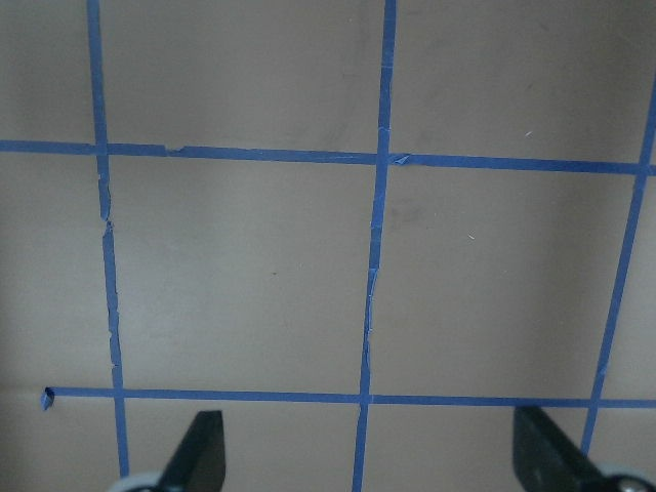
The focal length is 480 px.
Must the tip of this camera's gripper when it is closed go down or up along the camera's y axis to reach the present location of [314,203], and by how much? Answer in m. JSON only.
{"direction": "up", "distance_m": 0.098}

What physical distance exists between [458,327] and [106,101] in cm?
37.5

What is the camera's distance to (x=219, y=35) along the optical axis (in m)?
0.39

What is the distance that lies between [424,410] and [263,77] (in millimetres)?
350

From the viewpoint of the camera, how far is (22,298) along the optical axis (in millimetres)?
439

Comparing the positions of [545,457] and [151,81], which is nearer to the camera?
[545,457]

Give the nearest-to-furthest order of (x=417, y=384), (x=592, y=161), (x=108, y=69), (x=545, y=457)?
(x=545, y=457) < (x=108, y=69) < (x=592, y=161) < (x=417, y=384)

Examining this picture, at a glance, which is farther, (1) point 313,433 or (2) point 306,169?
(1) point 313,433

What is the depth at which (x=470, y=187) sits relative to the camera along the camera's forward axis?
425 millimetres

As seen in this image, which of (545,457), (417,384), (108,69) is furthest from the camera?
(417,384)

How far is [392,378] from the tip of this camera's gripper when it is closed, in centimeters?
32.0

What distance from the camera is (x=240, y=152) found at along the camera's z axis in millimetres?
412

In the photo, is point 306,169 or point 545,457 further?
point 306,169

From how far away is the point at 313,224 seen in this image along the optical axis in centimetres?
42.9

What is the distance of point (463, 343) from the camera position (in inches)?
18.17

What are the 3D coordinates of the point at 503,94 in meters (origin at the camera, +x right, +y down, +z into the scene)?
(0.149, -0.131, 0.406)

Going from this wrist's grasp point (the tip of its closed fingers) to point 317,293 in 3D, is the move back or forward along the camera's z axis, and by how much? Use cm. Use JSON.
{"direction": "forward", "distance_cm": 28.5}

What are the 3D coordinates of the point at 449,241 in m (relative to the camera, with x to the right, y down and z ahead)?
(0.110, -0.006, 0.437)

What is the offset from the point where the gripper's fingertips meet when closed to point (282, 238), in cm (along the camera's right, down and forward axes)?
(-5.5, -6.7, 27.1)

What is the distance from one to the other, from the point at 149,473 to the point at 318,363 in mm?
212

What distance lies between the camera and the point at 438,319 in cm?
45.5

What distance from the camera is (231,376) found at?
46.4cm

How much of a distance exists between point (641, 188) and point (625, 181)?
1.6cm

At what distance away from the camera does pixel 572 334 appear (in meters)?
0.46

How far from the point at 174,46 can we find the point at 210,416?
13.52 inches

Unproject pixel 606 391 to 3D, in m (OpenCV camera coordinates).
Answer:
(0.279, 0.144, 0.478)

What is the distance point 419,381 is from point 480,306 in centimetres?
9.5
